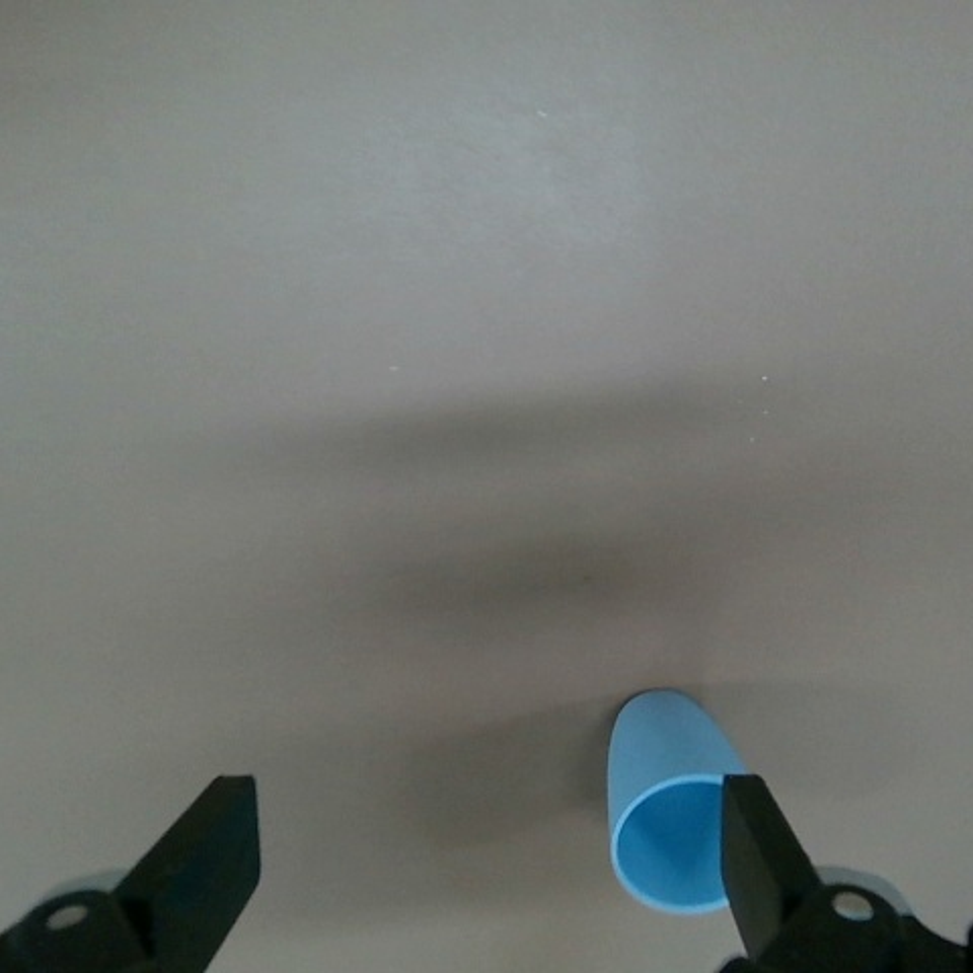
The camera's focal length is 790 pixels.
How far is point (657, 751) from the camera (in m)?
0.396
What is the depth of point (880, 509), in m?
0.439
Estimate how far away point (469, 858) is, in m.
0.498
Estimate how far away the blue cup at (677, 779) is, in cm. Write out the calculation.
Actual size ≈ 11.4 cm
Opposite edges: (677, 692), (677, 913)
Size in pixels = 913 − 692 = 221 px
Depth = focal length × actual size / size in pixels = 790 × 11.4 / 221 = 40.8 cm
